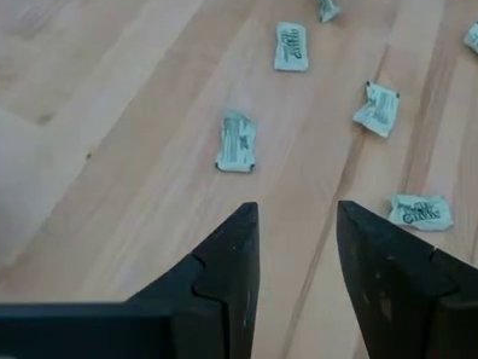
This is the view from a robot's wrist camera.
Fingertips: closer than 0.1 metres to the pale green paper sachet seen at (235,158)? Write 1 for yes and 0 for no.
0
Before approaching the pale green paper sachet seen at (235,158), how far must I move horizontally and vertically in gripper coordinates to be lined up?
left by 0.029 metres, down by 0.062 metres
